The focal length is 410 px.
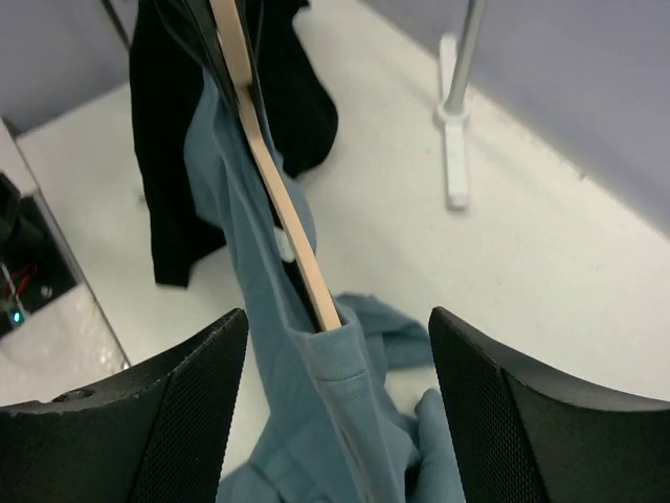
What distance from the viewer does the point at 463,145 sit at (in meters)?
0.65

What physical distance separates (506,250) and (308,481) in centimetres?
40.0

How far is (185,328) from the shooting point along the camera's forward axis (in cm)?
55.2

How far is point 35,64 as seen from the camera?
27.24 inches

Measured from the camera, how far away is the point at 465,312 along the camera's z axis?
553mm

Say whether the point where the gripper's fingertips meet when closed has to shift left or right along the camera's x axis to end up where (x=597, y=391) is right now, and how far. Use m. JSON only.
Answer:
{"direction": "right", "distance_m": 0.049}

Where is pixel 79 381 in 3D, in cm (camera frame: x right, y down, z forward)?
(-33.7, 15.8, 51.8)

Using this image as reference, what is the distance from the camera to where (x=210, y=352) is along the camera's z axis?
110 millimetres

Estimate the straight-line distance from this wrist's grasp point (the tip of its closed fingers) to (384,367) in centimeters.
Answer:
37.8

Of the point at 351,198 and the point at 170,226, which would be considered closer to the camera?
the point at 170,226

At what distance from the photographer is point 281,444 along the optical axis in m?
0.48

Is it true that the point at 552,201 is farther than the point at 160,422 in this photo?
Yes

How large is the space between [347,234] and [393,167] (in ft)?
0.47

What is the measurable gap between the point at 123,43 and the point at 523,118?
2.094 feet

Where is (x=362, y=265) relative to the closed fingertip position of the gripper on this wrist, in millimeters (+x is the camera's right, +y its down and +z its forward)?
(29, -7, 437)

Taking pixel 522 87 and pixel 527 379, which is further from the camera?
pixel 522 87

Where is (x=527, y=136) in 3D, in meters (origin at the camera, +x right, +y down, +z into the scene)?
(0.306, -0.202, 0.681)

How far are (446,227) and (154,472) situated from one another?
57.1 centimetres

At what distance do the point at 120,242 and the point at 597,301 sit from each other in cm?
68.5

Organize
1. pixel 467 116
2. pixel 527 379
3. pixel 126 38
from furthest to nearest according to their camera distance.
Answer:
pixel 467 116
pixel 126 38
pixel 527 379

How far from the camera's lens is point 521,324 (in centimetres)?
54.4

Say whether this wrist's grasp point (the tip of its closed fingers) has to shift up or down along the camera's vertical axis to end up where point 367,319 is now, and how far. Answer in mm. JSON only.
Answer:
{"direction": "down", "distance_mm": 58}

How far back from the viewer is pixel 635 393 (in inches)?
19.79

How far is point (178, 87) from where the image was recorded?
1.408 ft

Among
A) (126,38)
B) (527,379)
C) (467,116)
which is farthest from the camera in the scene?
(467,116)

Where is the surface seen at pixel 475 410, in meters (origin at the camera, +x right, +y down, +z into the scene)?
(0.033, 0.038, 0.103)

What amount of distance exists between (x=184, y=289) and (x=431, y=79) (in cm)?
55.7
